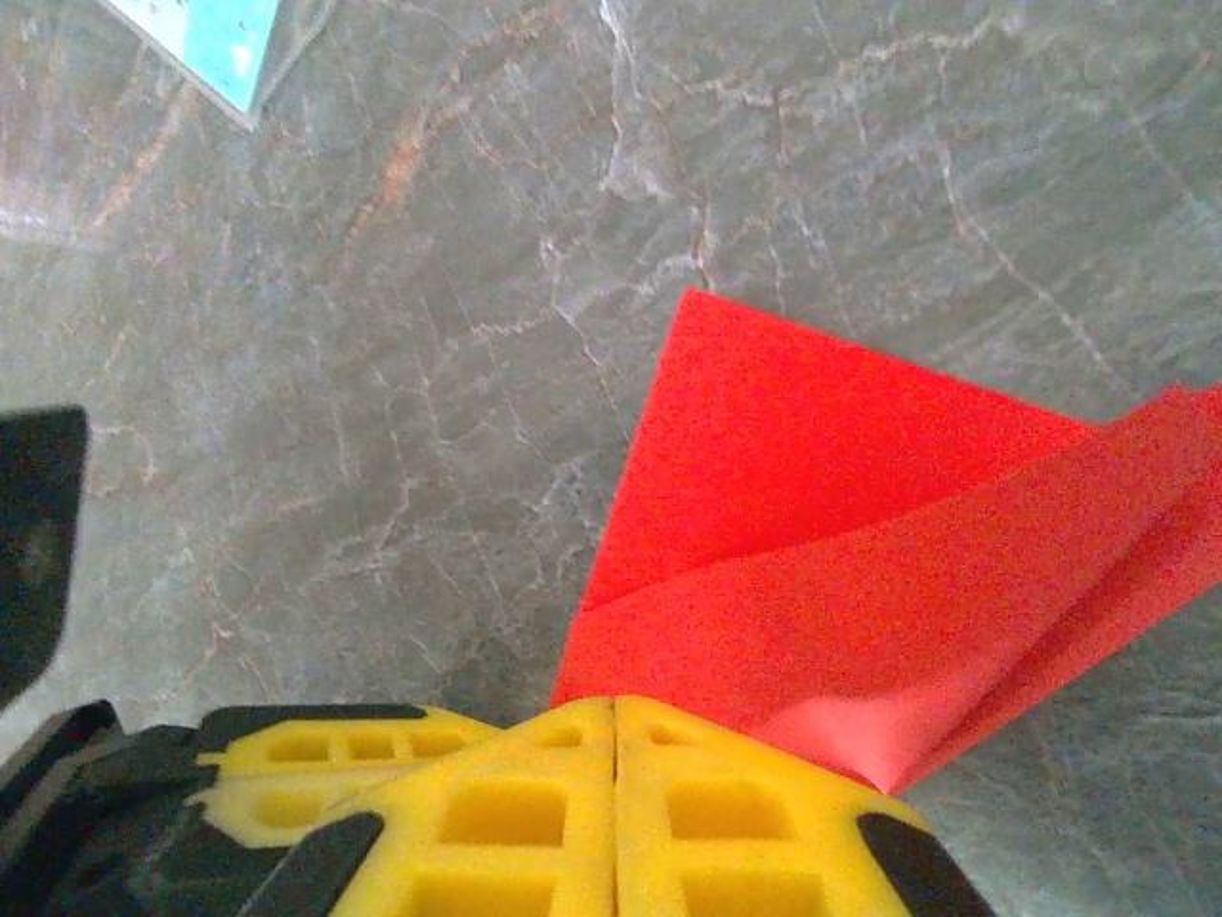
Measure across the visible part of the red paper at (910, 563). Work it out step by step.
Physical span ≈ 7.9 cm
Edges: (613, 507), (1168, 612)
Span in pixels = sqrt((1168 - 613)^2 + (612 - 507)^2) = 565 px
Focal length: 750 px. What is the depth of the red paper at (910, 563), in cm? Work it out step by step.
Distance from the camera = focal length * physical span / span in pixels = 750 * 7.9 / 565 = 10.5 cm
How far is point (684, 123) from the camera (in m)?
0.123
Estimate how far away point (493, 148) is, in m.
0.150
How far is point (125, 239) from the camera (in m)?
0.263
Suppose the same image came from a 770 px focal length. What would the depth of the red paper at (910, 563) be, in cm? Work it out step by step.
Distance from the camera = focal length * physical span / span in pixels = 770 * 7.9 / 565 = 10.8 cm
